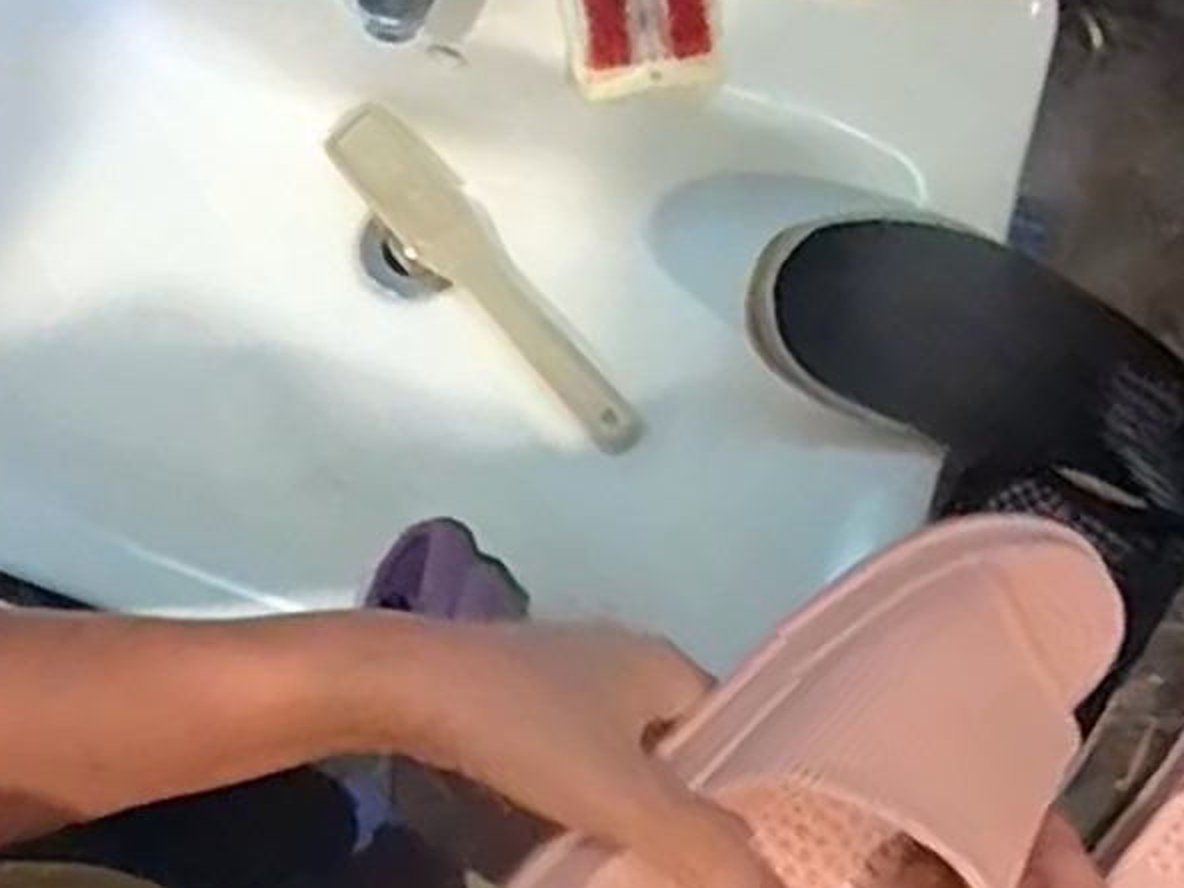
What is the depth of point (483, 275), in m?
0.65
